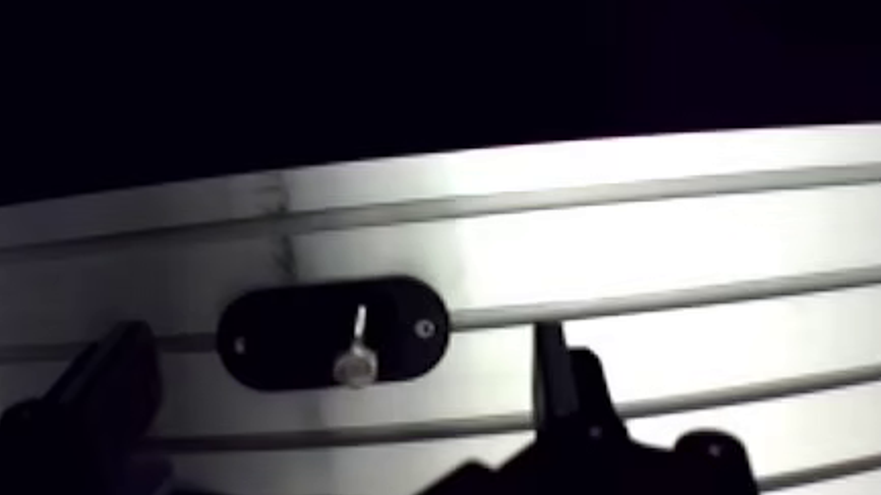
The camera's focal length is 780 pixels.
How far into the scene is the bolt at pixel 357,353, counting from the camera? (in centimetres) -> 29.3
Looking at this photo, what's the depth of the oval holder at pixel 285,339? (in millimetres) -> 329
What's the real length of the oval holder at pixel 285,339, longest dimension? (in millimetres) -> 106
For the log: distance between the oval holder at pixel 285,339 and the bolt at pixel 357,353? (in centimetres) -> 5.2
